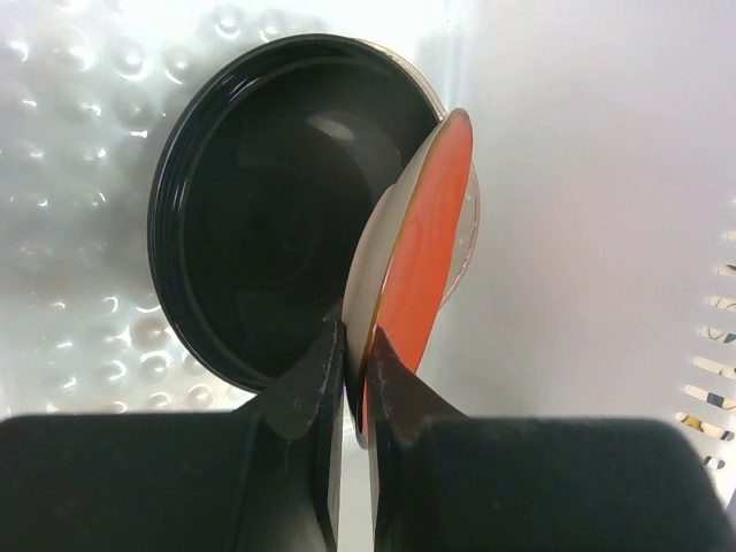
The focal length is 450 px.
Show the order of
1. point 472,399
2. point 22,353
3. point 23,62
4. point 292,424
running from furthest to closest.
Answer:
point 472,399 > point 22,353 > point 23,62 > point 292,424

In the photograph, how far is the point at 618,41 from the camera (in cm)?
17.2

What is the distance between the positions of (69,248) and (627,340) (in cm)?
22.4

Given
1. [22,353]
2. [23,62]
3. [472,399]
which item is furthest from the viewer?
[472,399]

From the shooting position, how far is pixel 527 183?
0.698 feet

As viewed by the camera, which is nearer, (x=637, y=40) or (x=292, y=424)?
(x=292, y=424)

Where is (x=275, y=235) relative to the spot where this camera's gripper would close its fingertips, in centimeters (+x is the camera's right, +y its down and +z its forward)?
(-3.3, -3.7, 3.9)

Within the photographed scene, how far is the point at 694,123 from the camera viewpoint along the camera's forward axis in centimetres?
15.8

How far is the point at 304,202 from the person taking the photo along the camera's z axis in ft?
0.625

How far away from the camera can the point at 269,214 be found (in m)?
0.184

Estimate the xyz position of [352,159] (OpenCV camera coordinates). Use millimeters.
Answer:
(-3, -52, 195)

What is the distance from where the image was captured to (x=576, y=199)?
0.195 m

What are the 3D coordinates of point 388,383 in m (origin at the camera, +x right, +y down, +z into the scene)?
(0.006, 0.021, 0.094)

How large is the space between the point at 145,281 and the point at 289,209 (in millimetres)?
66

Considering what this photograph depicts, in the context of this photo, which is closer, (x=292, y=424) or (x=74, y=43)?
(x=292, y=424)

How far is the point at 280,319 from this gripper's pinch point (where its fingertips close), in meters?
0.055

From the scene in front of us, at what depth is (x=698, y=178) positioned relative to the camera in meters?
0.159

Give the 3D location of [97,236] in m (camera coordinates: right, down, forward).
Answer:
(-0.101, -0.017, 0.173)

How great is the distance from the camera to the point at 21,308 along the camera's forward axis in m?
0.167

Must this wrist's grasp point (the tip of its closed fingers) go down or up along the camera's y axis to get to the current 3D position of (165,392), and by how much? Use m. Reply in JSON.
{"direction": "down", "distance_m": 0.033}

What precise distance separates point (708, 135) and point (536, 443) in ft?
0.575

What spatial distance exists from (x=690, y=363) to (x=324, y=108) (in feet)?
0.558

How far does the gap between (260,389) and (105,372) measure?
6.7 centimetres

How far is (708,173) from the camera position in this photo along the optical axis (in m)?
0.156

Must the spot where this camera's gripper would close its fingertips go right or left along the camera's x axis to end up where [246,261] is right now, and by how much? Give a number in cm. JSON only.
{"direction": "left", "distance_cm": 4.4}

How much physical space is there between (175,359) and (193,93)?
0.369 ft
